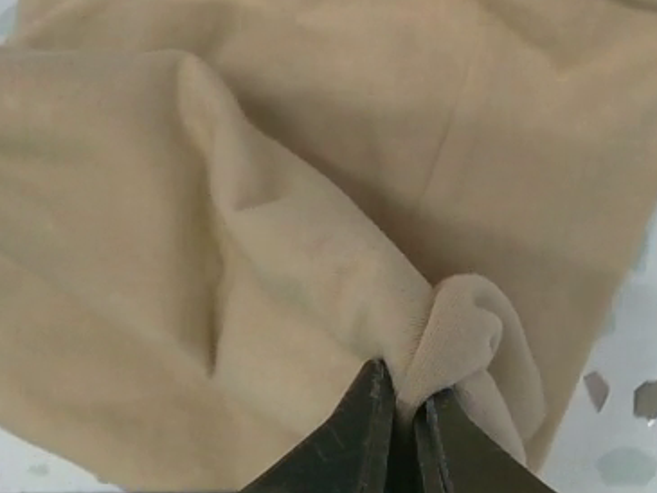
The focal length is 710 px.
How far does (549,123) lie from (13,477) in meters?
0.28

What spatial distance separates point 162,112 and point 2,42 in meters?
0.13

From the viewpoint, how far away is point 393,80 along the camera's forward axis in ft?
0.73

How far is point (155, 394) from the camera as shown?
0.802ft

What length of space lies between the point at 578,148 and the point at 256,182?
0.10 m

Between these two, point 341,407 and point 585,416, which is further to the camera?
point 585,416

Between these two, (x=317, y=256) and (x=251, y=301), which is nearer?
(x=317, y=256)

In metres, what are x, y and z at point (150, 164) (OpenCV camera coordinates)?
(-0.045, -0.021, 0.189)

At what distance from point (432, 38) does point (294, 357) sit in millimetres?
108

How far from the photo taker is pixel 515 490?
78mm

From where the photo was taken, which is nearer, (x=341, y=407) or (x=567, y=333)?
(x=341, y=407)

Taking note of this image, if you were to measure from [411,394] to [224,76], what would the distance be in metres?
0.15

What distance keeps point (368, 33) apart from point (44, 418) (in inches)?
6.77

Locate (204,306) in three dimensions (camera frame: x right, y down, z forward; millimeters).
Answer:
(-33, 17, 197)

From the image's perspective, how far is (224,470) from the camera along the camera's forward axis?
244 mm

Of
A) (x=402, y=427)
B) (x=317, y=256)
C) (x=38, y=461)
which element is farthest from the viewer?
(x=38, y=461)

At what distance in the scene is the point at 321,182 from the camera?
18.2cm

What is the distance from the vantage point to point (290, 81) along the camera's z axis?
23.4 cm

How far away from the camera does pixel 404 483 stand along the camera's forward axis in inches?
4.15

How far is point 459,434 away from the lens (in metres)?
0.10

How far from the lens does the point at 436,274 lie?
0.23 metres

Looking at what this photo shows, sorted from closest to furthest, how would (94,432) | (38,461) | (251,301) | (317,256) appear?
1. (317,256)
2. (251,301)
3. (94,432)
4. (38,461)

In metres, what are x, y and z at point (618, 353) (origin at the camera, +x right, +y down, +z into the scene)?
(0.093, 0.034, 0.217)
